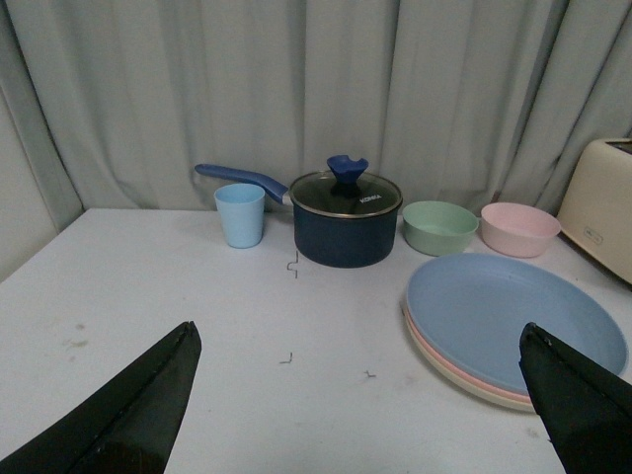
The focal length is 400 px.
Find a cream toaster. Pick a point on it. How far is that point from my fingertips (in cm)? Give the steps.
Where the fingertips would meet: pixel (350, 325), depth: about 10.2 cm
Cream toaster: pixel (595, 211), depth: about 59.0 cm
Forward = object depth - fingertip depth = 59.0 - 10.2 = 48.8 cm
Right of the fingertips: about 41.4 cm
Down from the fingertips: about -6.8 cm
Straight-line distance = sqrt(forward^2 + right^2 + down^2) = sqrt(48.8^2 + 41.4^2 + (-6.8)^2) = 64.4 cm
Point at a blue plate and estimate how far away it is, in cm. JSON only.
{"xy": [472, 301], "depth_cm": 49.3}
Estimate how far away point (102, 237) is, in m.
0.636
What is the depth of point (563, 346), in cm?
8.9
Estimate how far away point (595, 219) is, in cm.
59.0
